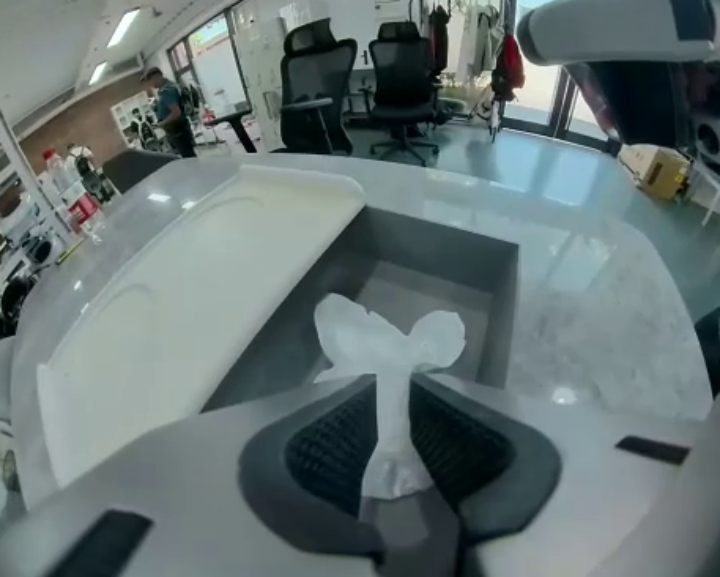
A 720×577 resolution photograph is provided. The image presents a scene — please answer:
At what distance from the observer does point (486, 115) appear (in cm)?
213.9

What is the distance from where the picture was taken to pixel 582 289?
163mm

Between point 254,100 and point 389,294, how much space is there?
14.042ft

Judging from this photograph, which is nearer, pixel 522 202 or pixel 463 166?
pixel 522 202

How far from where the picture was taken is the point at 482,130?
7.548ft

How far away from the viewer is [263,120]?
10.163 feet

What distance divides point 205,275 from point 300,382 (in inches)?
3.65

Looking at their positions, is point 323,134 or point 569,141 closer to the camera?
point 323,134

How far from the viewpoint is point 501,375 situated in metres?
0.096

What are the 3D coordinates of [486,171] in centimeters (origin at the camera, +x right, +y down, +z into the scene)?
(106.4, -100.0, 169.6)

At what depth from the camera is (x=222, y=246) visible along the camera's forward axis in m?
0.148

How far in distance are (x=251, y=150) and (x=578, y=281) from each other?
1.530m

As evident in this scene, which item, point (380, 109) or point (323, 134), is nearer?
point (323, 134)

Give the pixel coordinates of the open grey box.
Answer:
(503, 308)

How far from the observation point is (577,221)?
0.701ft

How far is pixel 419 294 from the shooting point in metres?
0.185

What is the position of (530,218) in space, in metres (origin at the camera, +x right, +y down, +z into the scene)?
(0.199, -0.080, 0.228)

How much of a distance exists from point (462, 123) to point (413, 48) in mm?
1433
